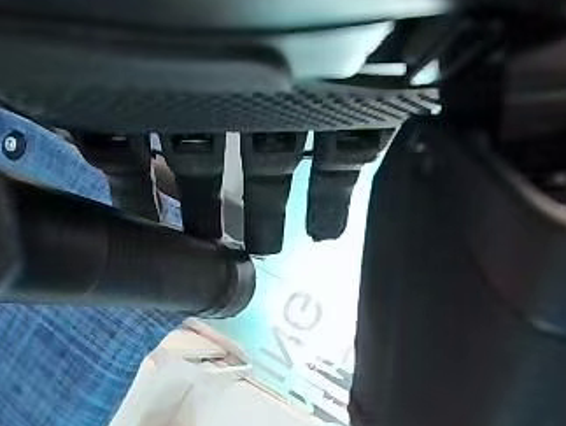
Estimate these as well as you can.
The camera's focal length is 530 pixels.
> So is the spot at pixel 77,237 further from the camera than 3.8 cm, would you say?
(1) No (2) Yes
(2) Yes
> How far is the spot at pixel 81,263 from me, looking through this camera?
(1) 8.2 cm (2) 32.1 cm (3) 16.2 cm
(1) 8.2 cm
> Please give distance of the spot at pixel 77,237 from the spot at pixel 6,309.
(1) 22.4 cm (2) 15.6 cm
(1) 22.4 cm
